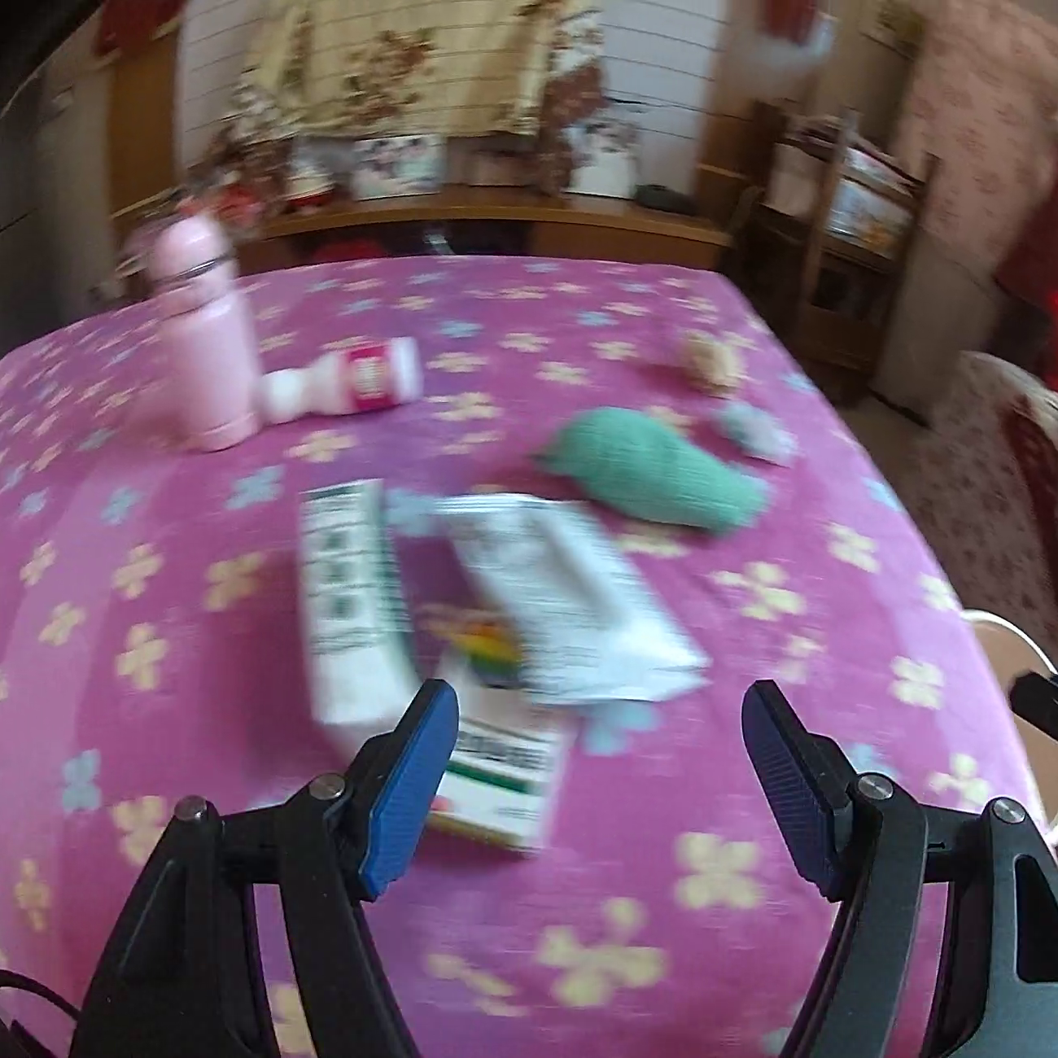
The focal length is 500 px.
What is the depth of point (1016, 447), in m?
0.581
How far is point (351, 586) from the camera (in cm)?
17.6
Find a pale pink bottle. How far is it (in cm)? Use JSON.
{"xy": [203, 343], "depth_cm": 22.2}
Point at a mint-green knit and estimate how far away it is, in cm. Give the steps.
Location: (654, 481)
Endpoints: (564, 425), (747, 525)
Size in the image = sqrt((747 - 564)^2 + (525 - 425)^2) = 209 px
Real size: about 12.0 cm
Distance = focal length * real size / size in the image = 500 * 12.0 / 209 = 28.7 cm
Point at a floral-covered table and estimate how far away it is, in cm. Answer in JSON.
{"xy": [679, 895], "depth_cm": 16.5}
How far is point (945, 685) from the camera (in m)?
0.250
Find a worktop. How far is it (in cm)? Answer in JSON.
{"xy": [679, 935], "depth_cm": 15.4}
